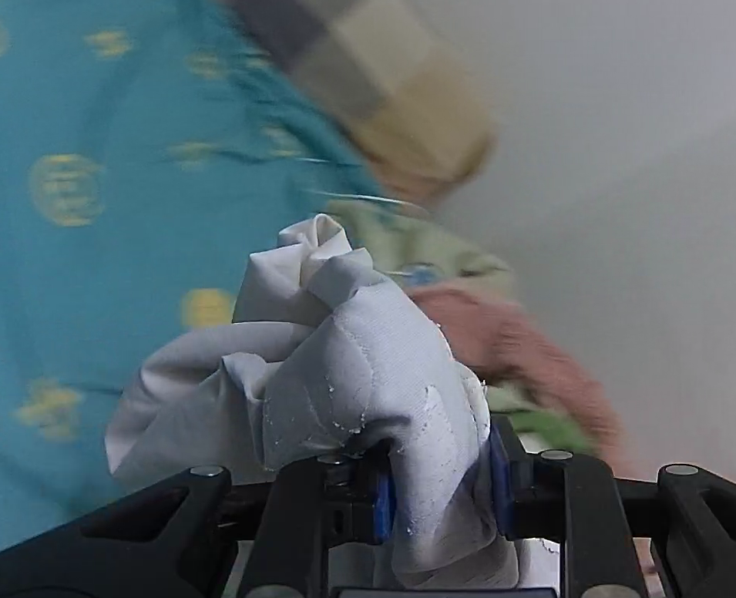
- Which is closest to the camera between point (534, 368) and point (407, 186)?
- Checking point (534, 368) against point (407, 186), the one with less depth is point (534, 368).
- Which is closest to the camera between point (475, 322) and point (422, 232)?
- Checking point (475, 322) against point (422, 232), the one with less depth is point (475, 322).
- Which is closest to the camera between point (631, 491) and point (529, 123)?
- Checking point (631, 491) against point (529, 123), the one with less depth is point (631, 491).
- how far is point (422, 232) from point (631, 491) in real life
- The actual distance between point (631, 491) and point (422, 232) is close to 76.9 cm.
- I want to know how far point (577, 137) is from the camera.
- The camera's distance to point (577, 137) comes out to 128.5 cm.
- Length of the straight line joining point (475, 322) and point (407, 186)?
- In the real scene, point (475, 322) and point (407, 186) are separated by 44.4 cm, point to point.
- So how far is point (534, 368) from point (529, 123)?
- The direct distance between point (534, 368) and point (529, 123) works out to 85.3 cm.
